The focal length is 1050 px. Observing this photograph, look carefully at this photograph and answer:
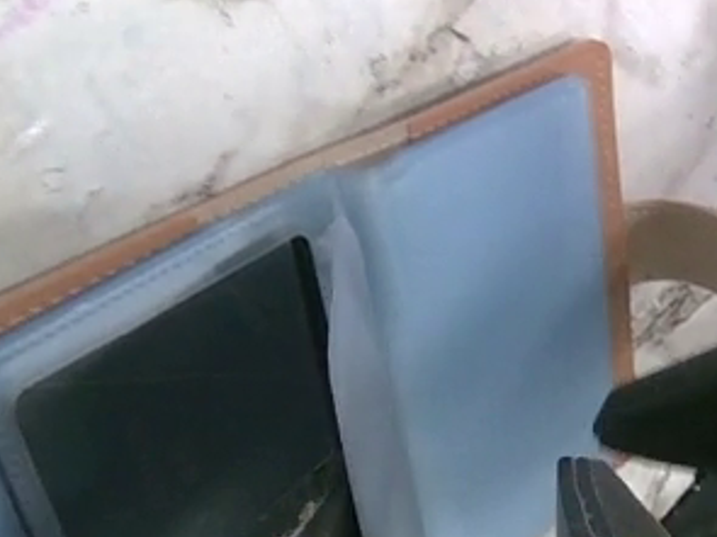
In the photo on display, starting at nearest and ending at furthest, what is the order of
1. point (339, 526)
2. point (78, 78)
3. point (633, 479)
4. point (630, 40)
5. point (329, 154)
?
point (339, 526)
point (78, 78)
point (329, 154)
point (630, 40)
point (633, 479)

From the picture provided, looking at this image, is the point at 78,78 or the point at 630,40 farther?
the point at 630,40

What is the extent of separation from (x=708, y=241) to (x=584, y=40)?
5.5 cm

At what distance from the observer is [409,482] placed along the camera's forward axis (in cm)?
19.3

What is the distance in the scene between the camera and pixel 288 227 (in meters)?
0.166

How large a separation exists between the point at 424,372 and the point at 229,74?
6.2 centimetres

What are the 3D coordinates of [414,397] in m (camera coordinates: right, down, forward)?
(0.011, 0.023, 0.191)

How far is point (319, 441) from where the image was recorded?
0.176 metres

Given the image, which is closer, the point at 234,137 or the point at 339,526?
the point at 339,526

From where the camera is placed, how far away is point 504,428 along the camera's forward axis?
0.685 feet

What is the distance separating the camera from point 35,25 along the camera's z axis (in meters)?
0.145

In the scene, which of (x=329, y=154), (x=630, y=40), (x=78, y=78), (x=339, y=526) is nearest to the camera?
(x=339, y=526)

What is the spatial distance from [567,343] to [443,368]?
3.7 cm

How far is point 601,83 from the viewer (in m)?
0.214

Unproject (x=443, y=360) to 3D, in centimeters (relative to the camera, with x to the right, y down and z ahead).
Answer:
(1.6, 1.7, 19.3)

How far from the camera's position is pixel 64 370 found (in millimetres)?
144

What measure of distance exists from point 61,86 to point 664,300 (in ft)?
0.558

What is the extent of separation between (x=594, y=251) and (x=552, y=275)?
0.047 feet

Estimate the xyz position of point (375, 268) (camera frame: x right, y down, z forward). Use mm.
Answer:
(3, 0, 179)

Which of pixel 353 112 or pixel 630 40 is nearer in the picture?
pixel 353 112

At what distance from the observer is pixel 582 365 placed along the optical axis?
224mm

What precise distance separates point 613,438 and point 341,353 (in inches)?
2.08

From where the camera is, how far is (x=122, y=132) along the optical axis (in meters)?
0.156
